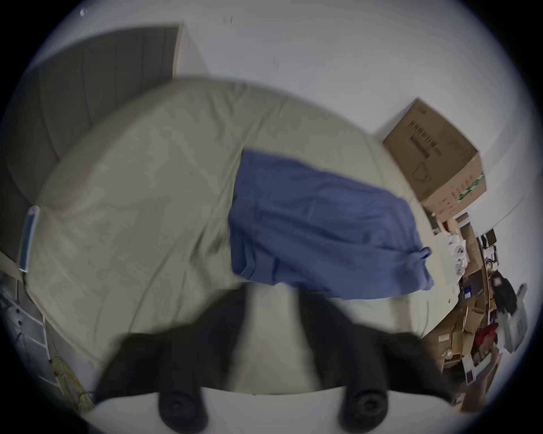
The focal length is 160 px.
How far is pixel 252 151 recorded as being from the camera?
1.140ft

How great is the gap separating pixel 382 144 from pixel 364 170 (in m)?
0.700

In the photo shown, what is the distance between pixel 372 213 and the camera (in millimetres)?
369

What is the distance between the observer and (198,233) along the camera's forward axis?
22.0 centimetres

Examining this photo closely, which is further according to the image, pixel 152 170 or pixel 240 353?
pixel 152 170

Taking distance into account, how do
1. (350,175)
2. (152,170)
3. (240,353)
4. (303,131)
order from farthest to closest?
(303,131), (350,175), (152,170), (240,353)

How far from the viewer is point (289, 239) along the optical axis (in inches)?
10.10

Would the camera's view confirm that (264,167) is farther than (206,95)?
No

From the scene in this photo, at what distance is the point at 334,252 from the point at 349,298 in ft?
0.296

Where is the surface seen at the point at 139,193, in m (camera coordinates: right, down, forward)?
(-0.228, -0.043, 0.215)

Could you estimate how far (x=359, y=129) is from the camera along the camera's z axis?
82.3 centimetres

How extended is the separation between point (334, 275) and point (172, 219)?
27.8 centimetres

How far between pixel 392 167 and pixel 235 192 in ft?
2.836

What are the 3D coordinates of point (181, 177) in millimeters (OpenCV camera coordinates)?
(-164, -74, 258)

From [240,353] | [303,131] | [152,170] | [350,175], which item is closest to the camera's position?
[240,353]

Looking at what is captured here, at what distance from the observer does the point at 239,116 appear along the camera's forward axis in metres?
0.425

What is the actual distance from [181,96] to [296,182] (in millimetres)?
543

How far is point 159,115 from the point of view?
333mm

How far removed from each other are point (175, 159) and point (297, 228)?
0.274 meters

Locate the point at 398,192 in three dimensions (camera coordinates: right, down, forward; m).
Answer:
(0.549, -0.111, 0.554)

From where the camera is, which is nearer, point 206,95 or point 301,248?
point 301,248

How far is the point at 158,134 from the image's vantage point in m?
0.295

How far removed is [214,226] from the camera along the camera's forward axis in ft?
0.771
